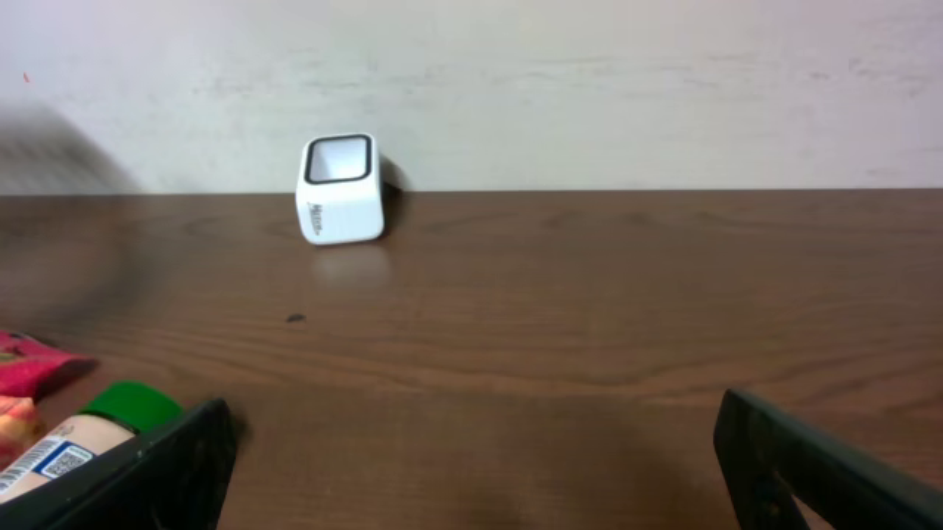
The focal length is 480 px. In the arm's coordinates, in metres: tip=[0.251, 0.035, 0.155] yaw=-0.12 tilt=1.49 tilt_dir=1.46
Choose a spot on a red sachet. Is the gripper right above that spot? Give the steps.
Red sachet: at (40, 367)
Going straight down, the gripper lands: below the image
Offset right in the image ≈ -0.325 m
Offset up in the image ≈ 0.194 m
Image right, in the arm's axes = (cos(yaw), sin(yaw)) = (cos(-0.12), sin(-0.12)) = (0.993, -0.120)
Image up, in the arm's axes = (-sin(yaw), cos(yaw)) = (0.120, 0.993)
Move = offset right × image right + offset up × image up = -0.325 × (0.993, -0.120) + 0.194 × (0.120, 0.993) = (-0.299, 0.232) m
Goal = tip + move = (0.251, 0.035) + (-0.299, 0.232) = (-0.048, 0.267) m
Distance to move = √((-0.299)² + 0.232²) = 0.378 m
Lined up (within 0.02 m)? 0.378 ≥ 0.02, so no
